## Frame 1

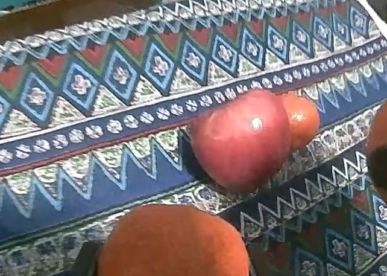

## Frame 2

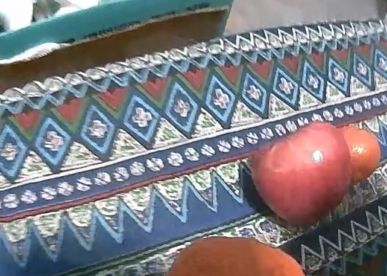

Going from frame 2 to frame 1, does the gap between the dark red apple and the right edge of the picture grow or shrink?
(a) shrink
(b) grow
(b) grow
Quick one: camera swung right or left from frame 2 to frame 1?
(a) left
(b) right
(b) right
